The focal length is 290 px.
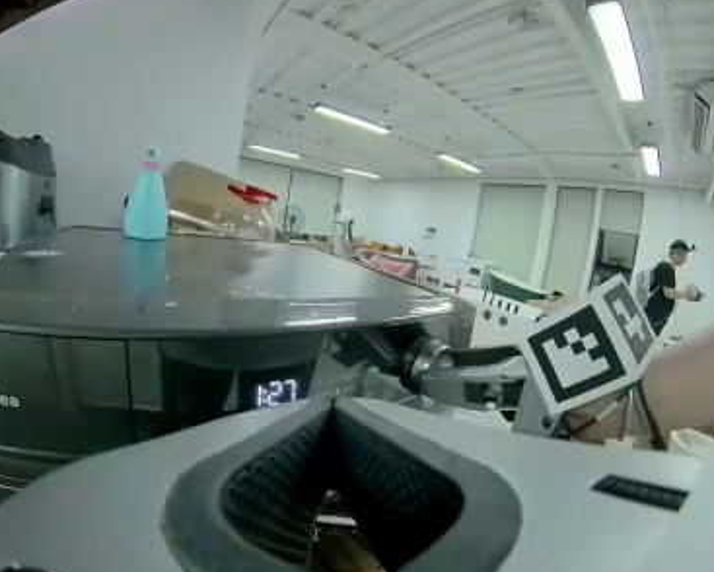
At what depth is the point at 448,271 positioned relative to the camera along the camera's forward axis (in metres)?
5.666

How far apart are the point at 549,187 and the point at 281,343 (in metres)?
5.962

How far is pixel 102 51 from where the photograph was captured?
0.835 metres

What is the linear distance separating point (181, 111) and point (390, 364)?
5.577ft

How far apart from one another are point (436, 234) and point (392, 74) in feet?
11.076

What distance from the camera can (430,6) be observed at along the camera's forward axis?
158.0 cm

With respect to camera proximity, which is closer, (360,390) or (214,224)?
(360,390)

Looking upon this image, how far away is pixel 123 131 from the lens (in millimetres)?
1079

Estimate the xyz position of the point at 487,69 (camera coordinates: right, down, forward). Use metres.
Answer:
(1.306, -2.053, 2.289)

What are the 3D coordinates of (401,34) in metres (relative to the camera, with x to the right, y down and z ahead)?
(0.426, -2.127, 1.978)

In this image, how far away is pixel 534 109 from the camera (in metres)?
2.827

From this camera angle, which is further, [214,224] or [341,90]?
[341,90]

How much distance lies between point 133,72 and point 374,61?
2.251 meters

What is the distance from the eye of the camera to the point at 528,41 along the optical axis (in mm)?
1722

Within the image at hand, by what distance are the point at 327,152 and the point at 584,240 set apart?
4979 mm

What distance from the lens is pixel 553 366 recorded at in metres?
0.184

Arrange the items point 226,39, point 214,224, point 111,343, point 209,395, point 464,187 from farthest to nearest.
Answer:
point 464,187 → point 226,39 → point 214,224 → point 209,395 → point 111,343

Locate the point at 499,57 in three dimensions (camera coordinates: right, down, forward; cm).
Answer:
(131.6, -199.4, 204.9)

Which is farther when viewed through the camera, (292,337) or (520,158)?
(520,158)

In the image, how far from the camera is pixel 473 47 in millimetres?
1993

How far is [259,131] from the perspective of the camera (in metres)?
4.920

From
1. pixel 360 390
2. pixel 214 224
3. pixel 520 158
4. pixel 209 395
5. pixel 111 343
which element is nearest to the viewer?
pixel 111 343

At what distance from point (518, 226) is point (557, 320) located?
5.752 m
